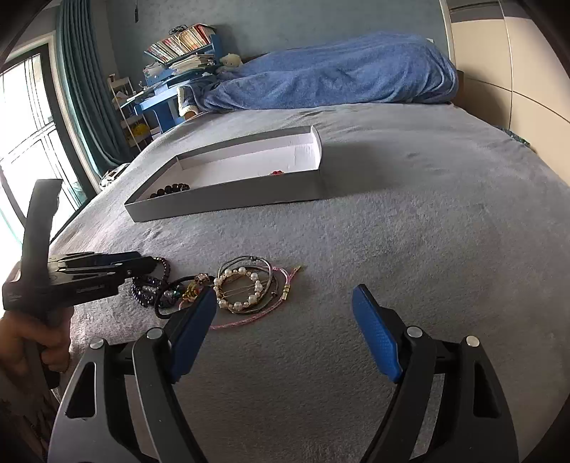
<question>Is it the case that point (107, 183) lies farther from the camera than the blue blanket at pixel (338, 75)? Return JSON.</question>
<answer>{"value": true}</answer>
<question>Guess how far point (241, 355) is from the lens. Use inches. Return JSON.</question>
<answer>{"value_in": 4.9}</answer>
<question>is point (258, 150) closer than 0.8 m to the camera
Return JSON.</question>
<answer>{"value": true}</answer>
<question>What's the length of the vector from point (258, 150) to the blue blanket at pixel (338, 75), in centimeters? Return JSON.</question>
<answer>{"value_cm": 72.8}</answer>
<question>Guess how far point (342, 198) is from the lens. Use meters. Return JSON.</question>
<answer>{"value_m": 0.238}</answer>
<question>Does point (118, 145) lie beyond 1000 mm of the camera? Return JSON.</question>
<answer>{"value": true}</answer>
